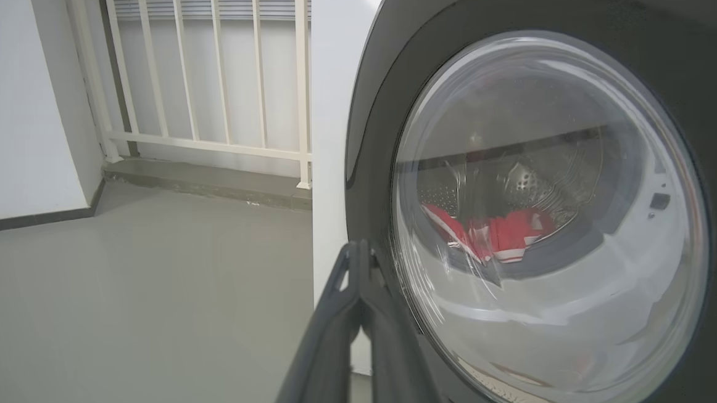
Prompt: How far are point 192,115 and point 123,109 from each other, in cm? No need to be exact. Just the number.
Response: 32

Prompt: How far are point 95,392 and point 123,73 from each other, in cm? No need to be exact. Just the number.
Response: 110

Prompt: How far are point 199,342 and point 261,56 from each other, in cm? No need to be exact. Just the number.
Response: 87

Prompt: For this image, determine the depth of point 95,392. Give it in cm. No need to be exact. Just the number.
Response: 51

Prompt: Depth-wise, which is further back, point 43,238 or point 199,342?
Response: point 43,238

